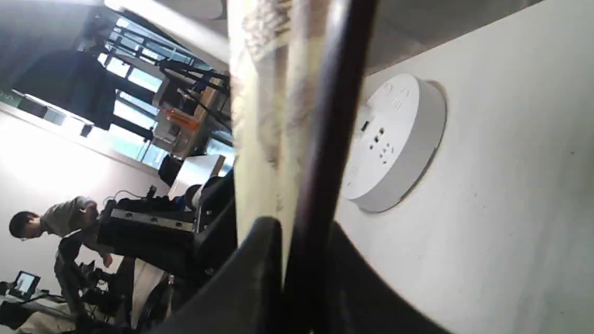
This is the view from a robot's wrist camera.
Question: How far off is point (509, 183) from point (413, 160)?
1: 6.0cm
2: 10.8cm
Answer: 2: 10.8cm

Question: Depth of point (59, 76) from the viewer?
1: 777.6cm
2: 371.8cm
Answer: 2: 371.8cm

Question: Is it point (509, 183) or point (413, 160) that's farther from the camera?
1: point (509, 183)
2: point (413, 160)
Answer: 2: point (413, 160)

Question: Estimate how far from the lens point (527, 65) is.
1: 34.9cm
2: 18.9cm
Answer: 1: 34.9cm

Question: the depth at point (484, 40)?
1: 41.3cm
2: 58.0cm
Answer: 1: 41.3cm

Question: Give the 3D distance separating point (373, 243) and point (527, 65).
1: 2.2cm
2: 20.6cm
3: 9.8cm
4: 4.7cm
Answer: 2: 20.6cm

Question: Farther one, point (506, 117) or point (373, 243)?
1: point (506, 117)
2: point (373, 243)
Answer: 2: point (373, 243)

